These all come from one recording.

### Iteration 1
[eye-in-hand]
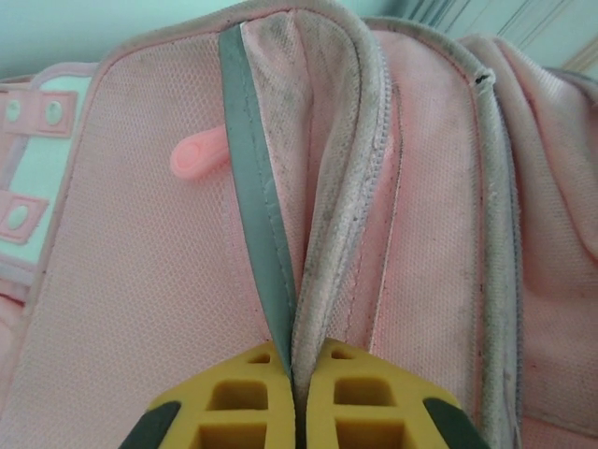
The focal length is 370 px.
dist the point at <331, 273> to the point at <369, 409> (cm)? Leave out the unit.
2.7
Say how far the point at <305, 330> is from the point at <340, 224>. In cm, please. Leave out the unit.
2.4
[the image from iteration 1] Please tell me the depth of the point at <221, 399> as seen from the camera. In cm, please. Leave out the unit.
7.1
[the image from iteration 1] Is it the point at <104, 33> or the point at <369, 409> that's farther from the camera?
point at <104, 33>

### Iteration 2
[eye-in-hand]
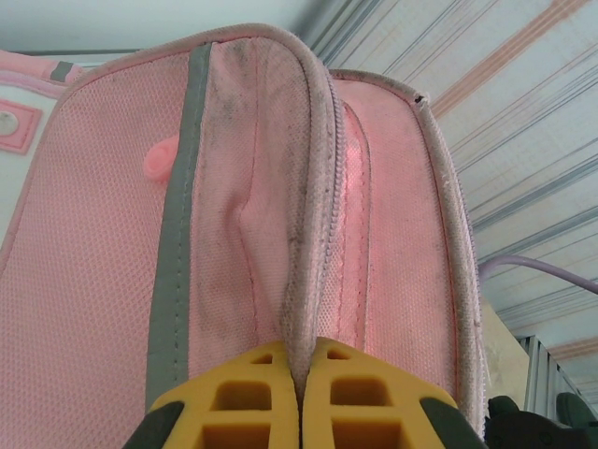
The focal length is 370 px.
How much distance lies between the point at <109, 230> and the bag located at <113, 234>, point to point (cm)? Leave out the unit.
0.2
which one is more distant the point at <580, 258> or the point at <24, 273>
point at <580, 258>
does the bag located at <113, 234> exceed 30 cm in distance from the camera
No

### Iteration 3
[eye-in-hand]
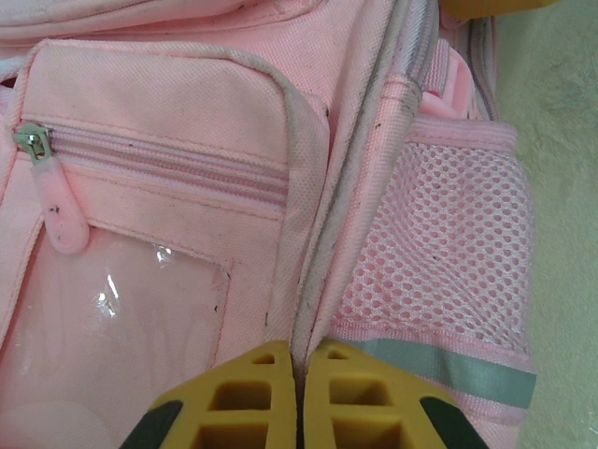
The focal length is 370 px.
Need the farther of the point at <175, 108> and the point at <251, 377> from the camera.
point at <175, 108>
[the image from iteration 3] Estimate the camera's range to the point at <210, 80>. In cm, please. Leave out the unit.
9.6
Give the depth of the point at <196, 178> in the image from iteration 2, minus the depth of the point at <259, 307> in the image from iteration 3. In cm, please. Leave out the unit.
2.2
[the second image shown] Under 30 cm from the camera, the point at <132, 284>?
Yes
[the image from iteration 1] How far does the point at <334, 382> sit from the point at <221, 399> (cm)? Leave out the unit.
2.2
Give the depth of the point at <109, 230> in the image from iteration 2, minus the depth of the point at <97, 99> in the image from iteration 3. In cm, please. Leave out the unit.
2.3
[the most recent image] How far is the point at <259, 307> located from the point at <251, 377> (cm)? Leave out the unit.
2.4
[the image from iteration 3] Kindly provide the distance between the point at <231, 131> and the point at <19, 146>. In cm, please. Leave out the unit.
7.9
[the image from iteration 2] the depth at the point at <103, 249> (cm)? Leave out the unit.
13.0
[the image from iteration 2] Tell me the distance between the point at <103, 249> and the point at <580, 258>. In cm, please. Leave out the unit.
74.6
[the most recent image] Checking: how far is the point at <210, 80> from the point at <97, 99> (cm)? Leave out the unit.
3.9
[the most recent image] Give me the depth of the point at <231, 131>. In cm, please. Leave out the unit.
9.5
